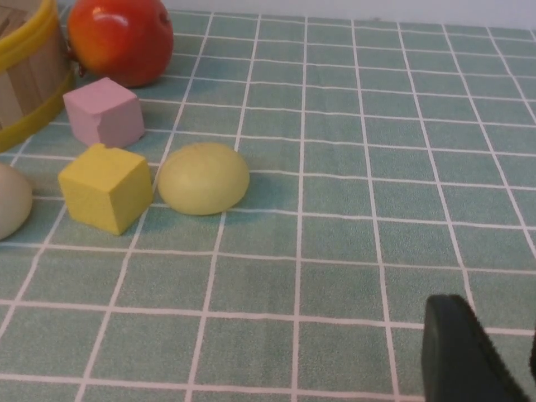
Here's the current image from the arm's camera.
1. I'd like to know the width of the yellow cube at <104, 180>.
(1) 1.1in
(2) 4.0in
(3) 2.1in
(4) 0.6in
(3)
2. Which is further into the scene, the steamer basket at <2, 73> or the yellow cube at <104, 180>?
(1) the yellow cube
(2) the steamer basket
(2)
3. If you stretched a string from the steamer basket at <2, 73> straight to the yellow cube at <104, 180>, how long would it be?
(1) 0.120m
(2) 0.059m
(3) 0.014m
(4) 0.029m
(1)
